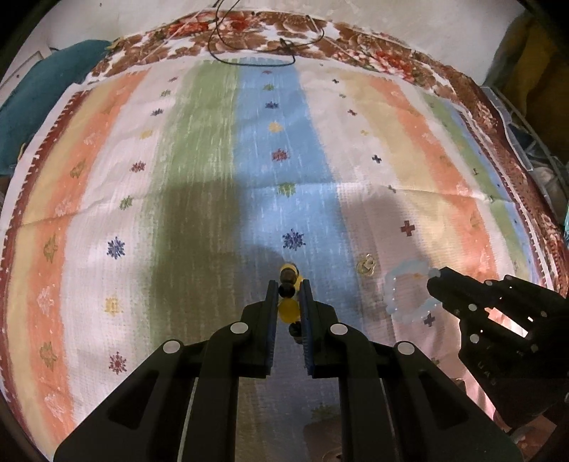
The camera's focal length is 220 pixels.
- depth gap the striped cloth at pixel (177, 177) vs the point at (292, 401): 74 mm
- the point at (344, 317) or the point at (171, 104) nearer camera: the point at (344, 317)
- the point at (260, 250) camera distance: 206 mm
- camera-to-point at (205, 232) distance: 203 mm
